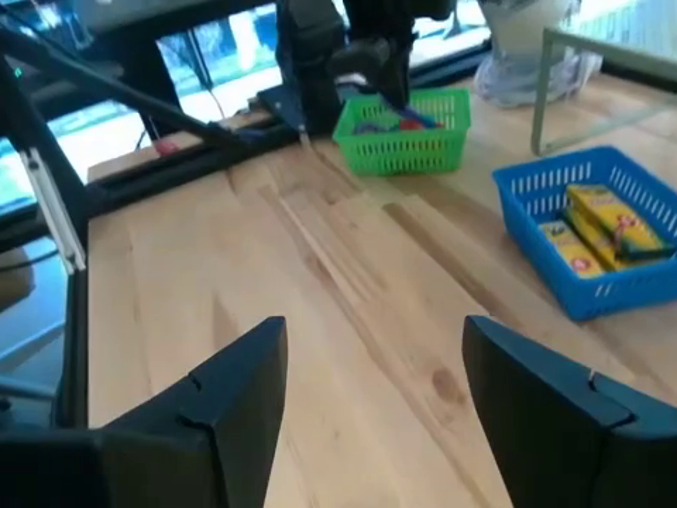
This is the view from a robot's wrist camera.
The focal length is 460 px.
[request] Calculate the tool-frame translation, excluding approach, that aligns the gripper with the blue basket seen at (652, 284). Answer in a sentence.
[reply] Shift 8.0 in right and 2.9 in down.
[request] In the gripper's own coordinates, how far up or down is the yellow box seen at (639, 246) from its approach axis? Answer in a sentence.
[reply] Move 2.3 in down.
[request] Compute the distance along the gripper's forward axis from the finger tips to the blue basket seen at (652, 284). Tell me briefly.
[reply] 7.5 in from the fingertips.
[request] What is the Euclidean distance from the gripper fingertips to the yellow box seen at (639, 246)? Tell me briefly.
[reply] Approximately 12.5 in.
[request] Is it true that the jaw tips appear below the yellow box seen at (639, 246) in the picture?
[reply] Yes.
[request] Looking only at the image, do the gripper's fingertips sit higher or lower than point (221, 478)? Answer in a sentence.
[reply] The gripper's fingertips are higher in the image.
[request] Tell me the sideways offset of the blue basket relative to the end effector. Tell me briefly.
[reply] 8.0 in right, approximately.
